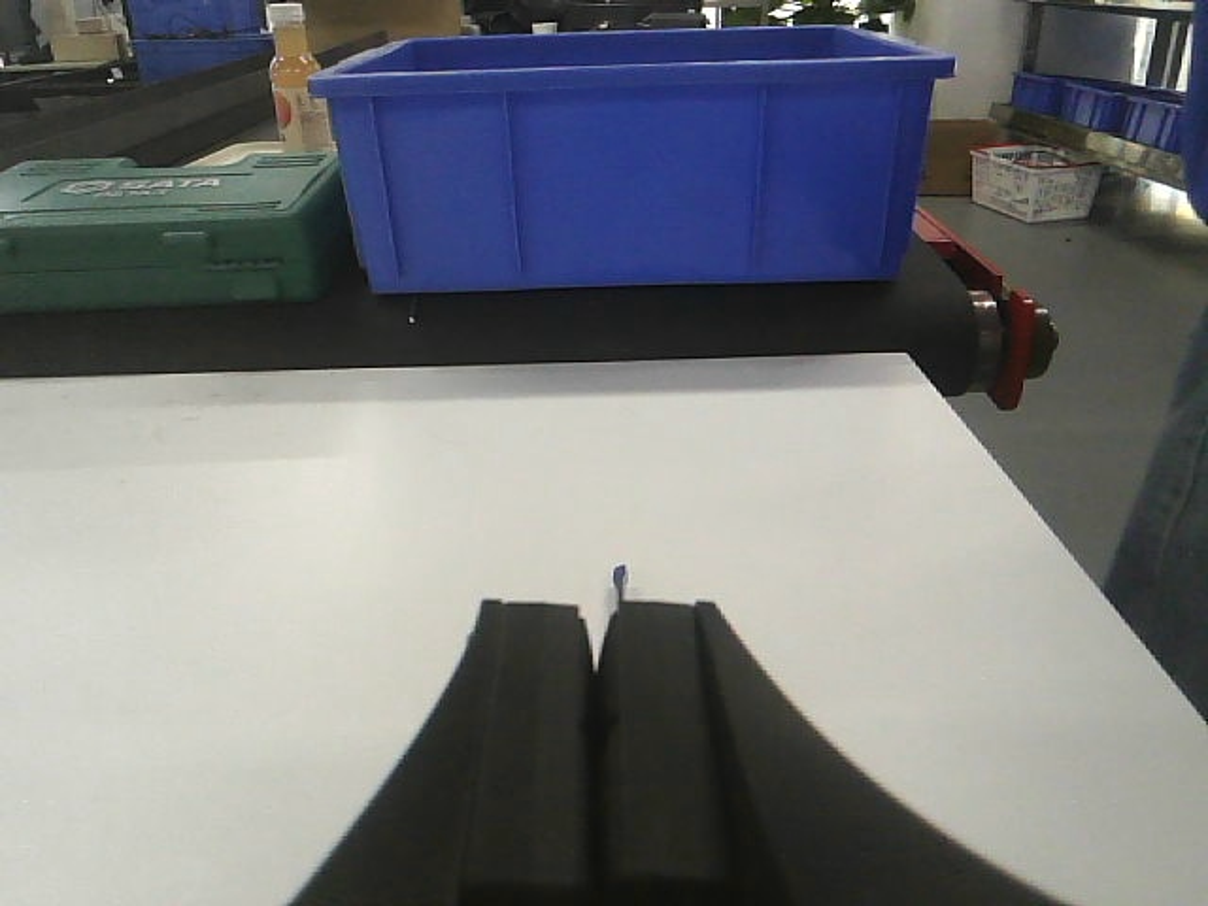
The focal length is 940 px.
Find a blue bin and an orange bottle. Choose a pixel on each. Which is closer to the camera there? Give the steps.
Blue bin: pixel (727, 155), depth ~ 71.4 cm
Orange bottle: pixel (304, 123), depth ~ 116.3 cm
Compare the depths: 71.4 < 116.3
Closer to the camera: blue bin
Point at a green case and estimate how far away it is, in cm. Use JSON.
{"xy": [99, 234], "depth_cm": 73.6}
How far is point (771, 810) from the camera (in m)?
0.075
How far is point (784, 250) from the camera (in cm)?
74.8
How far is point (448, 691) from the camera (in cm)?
9.7
